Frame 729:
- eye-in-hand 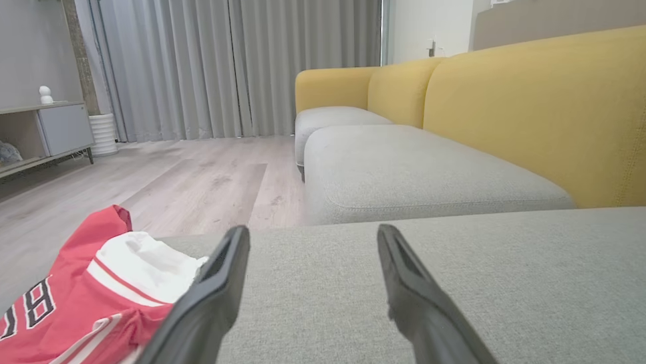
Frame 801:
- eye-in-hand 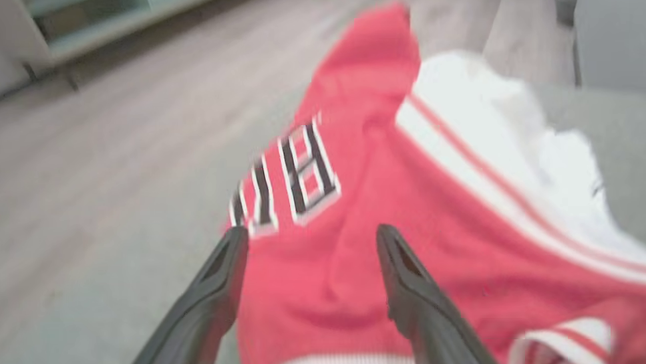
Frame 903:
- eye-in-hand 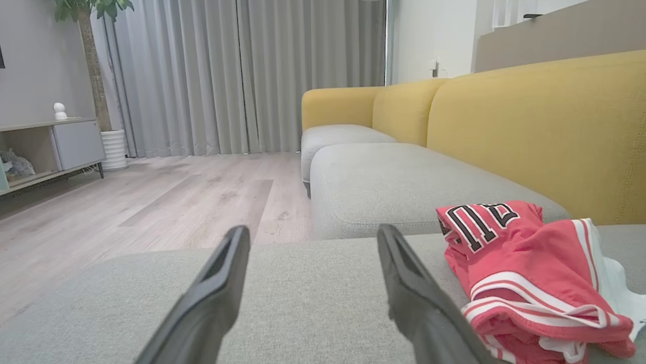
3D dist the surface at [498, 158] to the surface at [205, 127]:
3.21 m
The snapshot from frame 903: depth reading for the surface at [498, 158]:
1.09 m
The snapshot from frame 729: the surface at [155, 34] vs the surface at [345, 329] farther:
The surface at [155, 34]
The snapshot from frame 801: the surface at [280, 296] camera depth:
0.11 m
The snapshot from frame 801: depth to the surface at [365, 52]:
0.25 m
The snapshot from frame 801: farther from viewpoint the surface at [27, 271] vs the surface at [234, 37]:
The surface at [234, 37]
